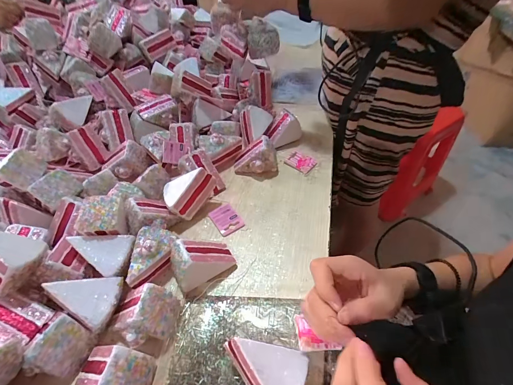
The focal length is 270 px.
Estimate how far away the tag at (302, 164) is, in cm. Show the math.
Edges: (289, 155), (313, 168)
True span ≈ 5.7 cm
Apparent span = √((313 - 289)² + (168 - 155)²) = 27 px
Distance = focal length · true span / apparent span = 270 · 5.7 / 27 = 57.0 cm
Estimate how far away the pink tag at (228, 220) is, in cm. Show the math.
Edges: (217, 207), (235, 231)
True span ≈ 5.4 cm
Apparent span = √((235 - 217)² + (231 - 207)²) = 30 px
Distance = focal length · true span / apparent span = 270 · 5.4 / 30 = 48.6 cm
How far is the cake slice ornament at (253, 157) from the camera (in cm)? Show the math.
Edges: (233, 166), (278, 166)
True span ≈ 9.1 cm
Apparent span = 278 - 233 = 45 px
Distance = focal length · true span / apparent span = 270 · 9.1 / 45 = 54.6 cm
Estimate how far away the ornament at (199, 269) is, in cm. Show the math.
Edges: (171, 263), (236, 263)
True span ≈ 9.6 cm
Apparent span = 236 - 171 = 65 px
Distance = focal length · true span / apparent span = 270 · 9.6 / 65 = 39.9 cm
